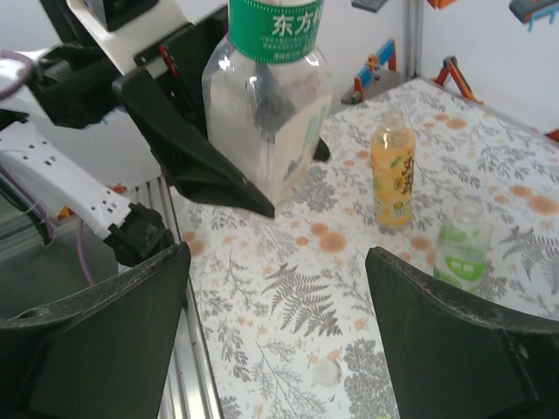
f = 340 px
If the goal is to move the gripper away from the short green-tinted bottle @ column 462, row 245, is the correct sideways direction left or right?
left

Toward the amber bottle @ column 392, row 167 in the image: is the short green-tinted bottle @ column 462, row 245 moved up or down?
up

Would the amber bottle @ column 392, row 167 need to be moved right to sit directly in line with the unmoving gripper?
no

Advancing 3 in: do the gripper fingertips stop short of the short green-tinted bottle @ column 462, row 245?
yes

